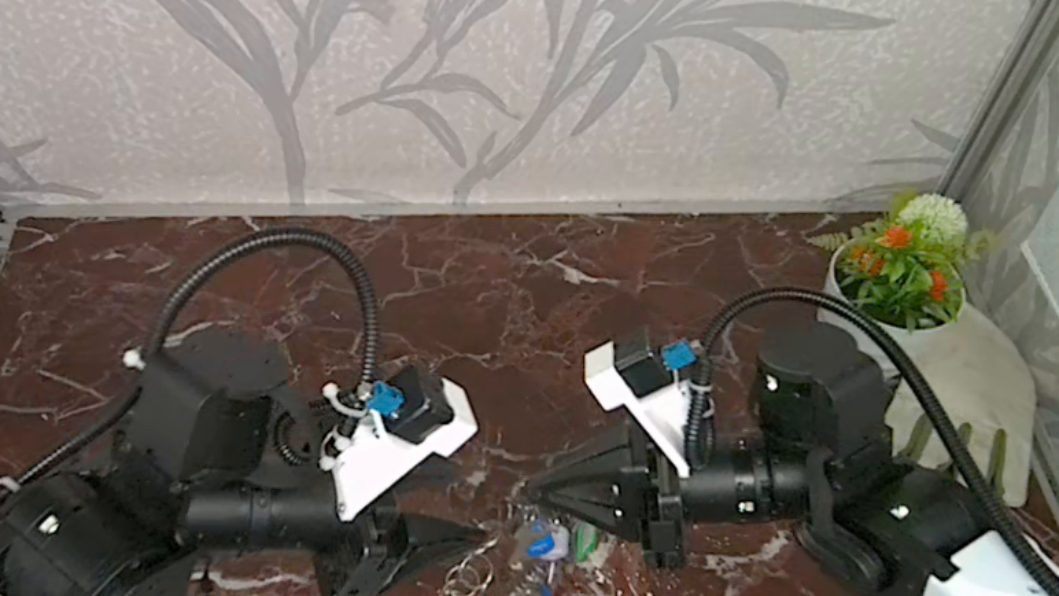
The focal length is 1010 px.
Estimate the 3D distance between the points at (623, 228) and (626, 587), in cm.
46.7
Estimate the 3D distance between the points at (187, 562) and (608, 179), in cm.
88.0
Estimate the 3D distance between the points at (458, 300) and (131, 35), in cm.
46.4
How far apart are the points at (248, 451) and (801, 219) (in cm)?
91.7
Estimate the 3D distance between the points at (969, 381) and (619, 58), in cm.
51.9
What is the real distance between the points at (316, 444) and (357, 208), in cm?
68.7
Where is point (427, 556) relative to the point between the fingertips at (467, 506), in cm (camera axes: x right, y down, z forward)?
-2.5, 2.5, -3.0
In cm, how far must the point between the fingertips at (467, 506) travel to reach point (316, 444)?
10.5
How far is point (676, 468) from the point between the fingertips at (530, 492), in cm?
10.5
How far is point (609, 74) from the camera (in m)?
1.146
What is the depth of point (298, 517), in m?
0.556
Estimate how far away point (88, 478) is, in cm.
51.9
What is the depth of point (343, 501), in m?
0.569
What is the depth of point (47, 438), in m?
1.039
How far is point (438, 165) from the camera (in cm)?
123.7
